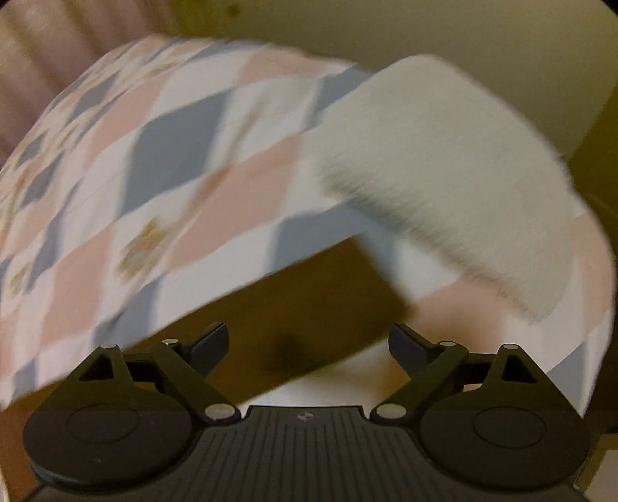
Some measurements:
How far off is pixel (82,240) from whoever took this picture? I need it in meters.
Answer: roughly 0.292 meters
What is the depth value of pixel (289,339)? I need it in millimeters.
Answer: roughly 228 millimeters
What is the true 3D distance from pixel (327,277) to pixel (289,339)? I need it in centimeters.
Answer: roughly 6.1 centimeters
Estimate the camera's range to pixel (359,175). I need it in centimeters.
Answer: roughly 23.6 centimeters
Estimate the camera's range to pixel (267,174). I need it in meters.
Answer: roughly 0.295 meters
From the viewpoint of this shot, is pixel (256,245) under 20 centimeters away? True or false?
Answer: false
